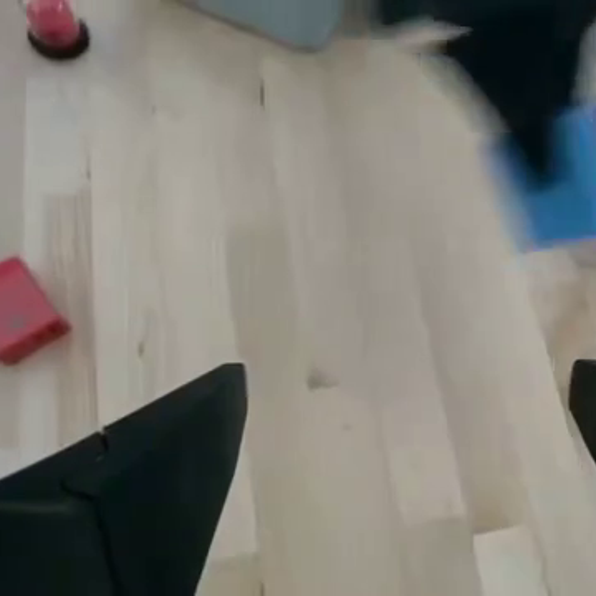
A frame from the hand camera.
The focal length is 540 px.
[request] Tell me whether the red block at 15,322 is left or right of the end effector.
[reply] left
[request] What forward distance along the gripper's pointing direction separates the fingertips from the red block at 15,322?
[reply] 0.216 metres
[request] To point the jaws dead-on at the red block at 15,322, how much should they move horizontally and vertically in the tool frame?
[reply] 0.234 metres left, 0.078 metres down
